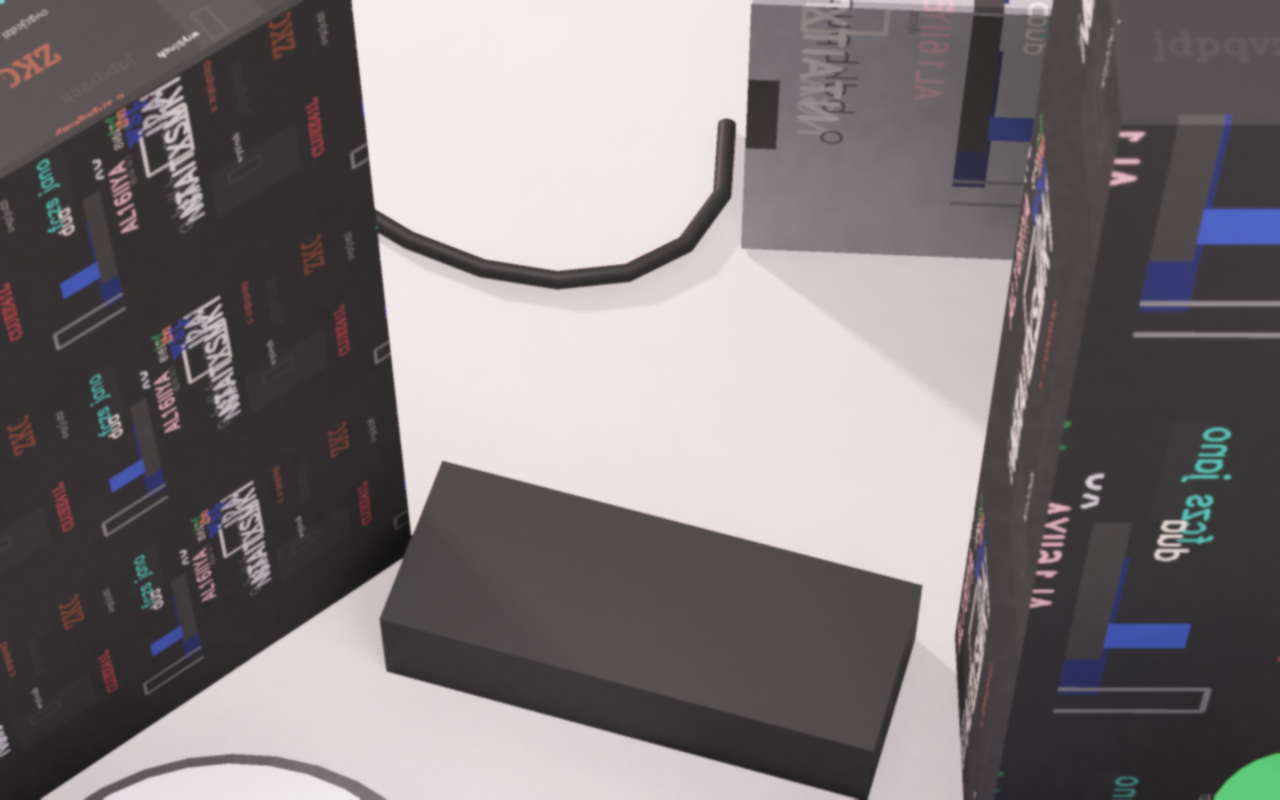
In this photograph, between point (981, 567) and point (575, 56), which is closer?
point (981, 567)

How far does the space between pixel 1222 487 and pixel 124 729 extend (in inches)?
8.78

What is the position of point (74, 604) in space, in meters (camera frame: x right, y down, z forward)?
(-0.093, 0.034, 0.565)

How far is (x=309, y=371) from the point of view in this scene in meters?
0.562

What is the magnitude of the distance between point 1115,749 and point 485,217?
19.5 centimetres

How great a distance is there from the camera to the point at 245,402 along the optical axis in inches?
21.89

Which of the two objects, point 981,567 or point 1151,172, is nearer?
point 1151,172

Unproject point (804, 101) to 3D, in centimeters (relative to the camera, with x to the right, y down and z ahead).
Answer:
(3.0, -5.5, 62.8)

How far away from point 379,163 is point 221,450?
13.2cm

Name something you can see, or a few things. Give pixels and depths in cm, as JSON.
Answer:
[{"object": "block", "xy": [652, 629], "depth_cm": 60.0}]

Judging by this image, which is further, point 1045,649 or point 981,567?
point 981,567

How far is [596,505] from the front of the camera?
2.014ft

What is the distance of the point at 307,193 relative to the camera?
1.725 feet

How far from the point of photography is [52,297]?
1.643 feet

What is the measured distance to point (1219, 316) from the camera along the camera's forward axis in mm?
435

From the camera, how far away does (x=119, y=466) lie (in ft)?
1.786

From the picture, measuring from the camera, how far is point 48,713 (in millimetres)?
584

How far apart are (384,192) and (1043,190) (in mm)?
223
